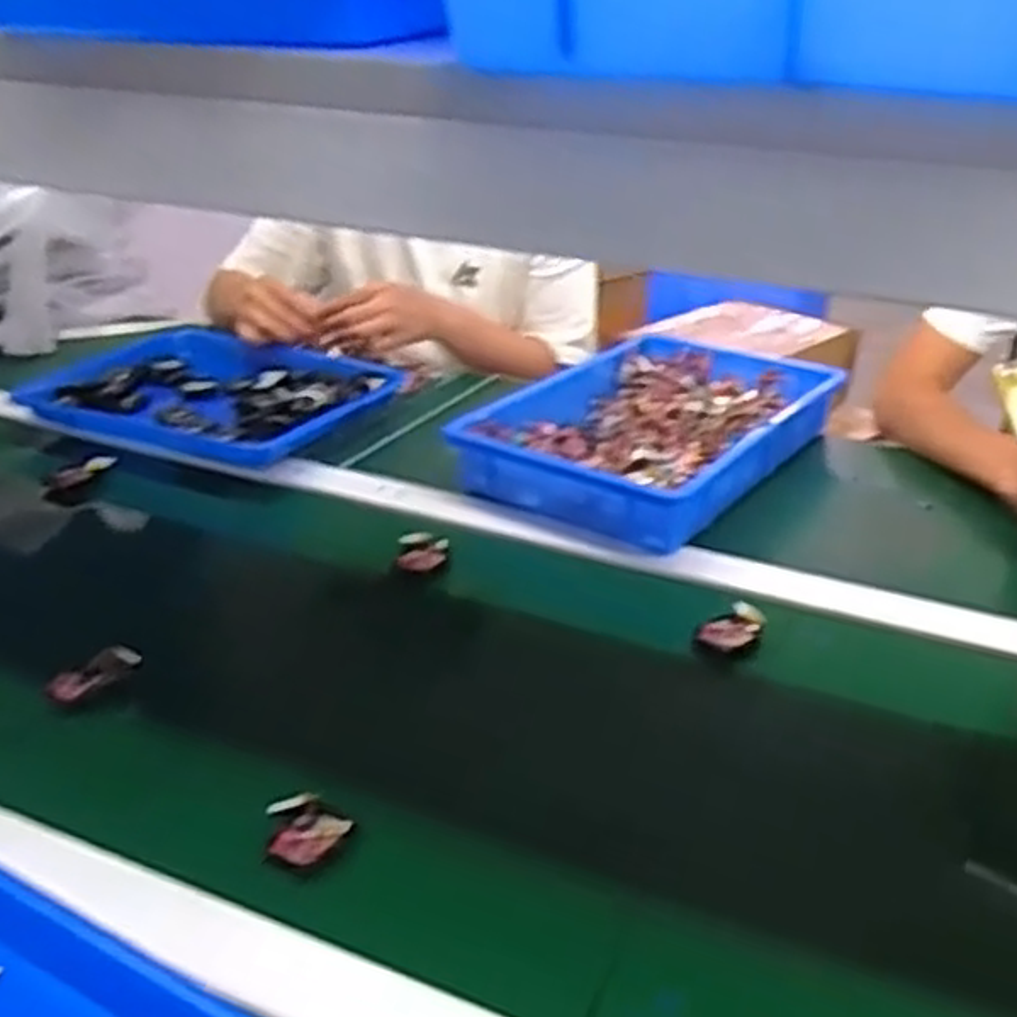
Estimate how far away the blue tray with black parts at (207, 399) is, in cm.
107.9
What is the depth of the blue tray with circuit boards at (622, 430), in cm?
105.1
